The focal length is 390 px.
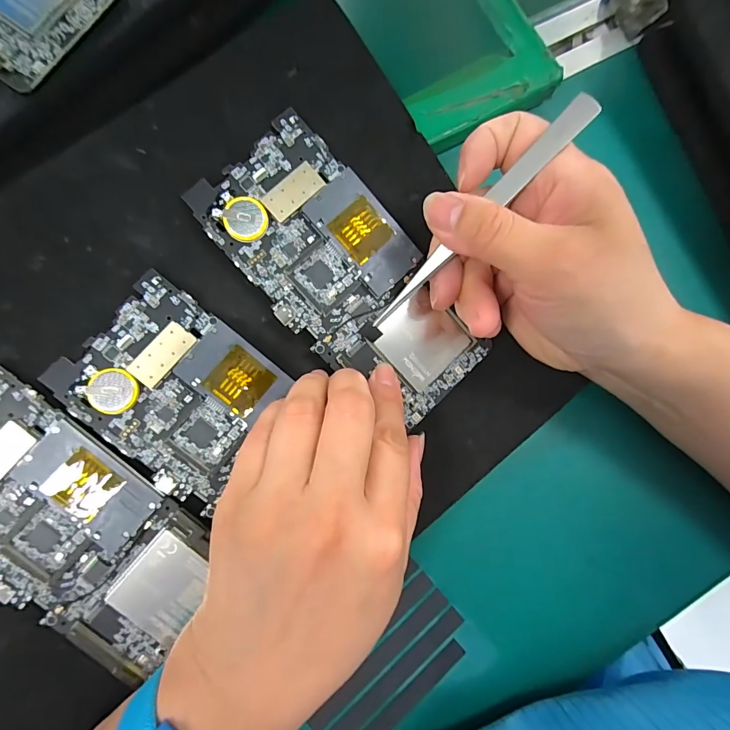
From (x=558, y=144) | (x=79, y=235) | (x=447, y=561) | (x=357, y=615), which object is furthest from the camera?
(x=447, y=561)

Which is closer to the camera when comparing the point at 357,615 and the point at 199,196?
the point at 357,615

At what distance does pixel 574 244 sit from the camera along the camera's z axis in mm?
147

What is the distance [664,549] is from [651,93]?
285 mm

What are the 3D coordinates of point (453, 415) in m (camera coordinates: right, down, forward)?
(0.047, 0.027, 0.209)

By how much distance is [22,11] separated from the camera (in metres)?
0.172

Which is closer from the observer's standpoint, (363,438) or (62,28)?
(363,438)

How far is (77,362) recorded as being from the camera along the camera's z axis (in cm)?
17.5

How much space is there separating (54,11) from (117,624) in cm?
27.6

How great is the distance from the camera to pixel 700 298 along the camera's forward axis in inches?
9.58

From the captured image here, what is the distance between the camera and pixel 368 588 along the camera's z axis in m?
0.136

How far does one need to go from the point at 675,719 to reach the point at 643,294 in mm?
174

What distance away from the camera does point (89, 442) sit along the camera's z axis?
6.91 inches

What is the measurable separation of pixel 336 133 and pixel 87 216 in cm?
12.3

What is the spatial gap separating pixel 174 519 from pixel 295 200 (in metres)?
0.161

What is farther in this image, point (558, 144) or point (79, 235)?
point (79, 235)

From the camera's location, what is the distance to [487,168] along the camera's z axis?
164mm

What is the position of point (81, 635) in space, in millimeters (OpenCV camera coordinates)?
(-128, 122, 177)

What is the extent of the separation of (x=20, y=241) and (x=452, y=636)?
0.926ft

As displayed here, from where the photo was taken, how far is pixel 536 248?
0.488 ft

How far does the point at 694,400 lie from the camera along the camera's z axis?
17.0 cm

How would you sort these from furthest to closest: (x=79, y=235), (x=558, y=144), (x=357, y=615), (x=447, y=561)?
(x=447, y=561), (x=79, y=235), (x=558, y=144), (x=357, y=615)

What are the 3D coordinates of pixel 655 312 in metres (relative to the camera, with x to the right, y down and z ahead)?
(0.117, -0.021, 0.157)
